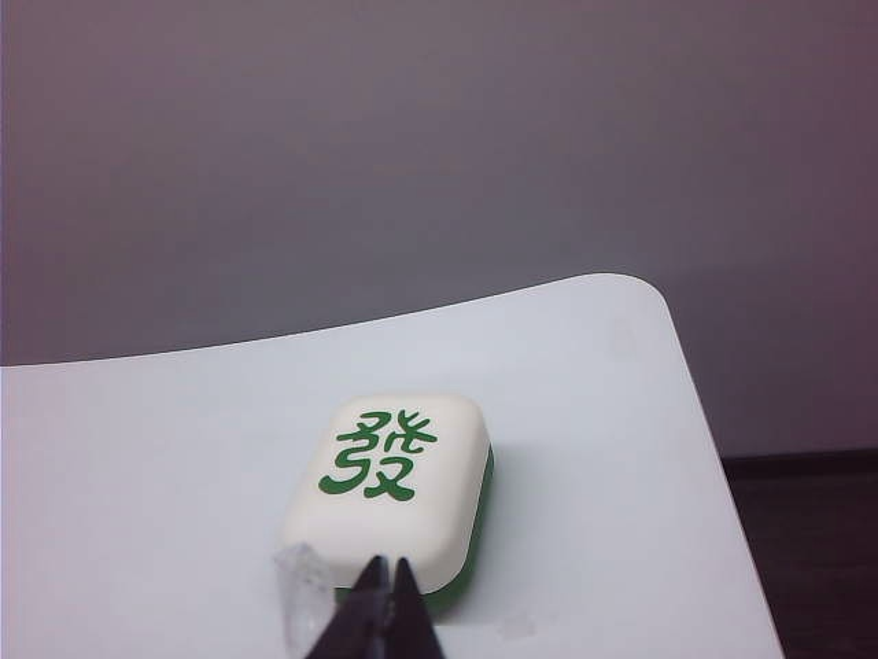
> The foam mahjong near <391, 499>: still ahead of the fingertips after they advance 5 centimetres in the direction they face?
Yes.
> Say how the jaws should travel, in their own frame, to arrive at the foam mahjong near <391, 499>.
1.8 centimetres left, 12.7 centimetres down, 13.3 centimetres forward.
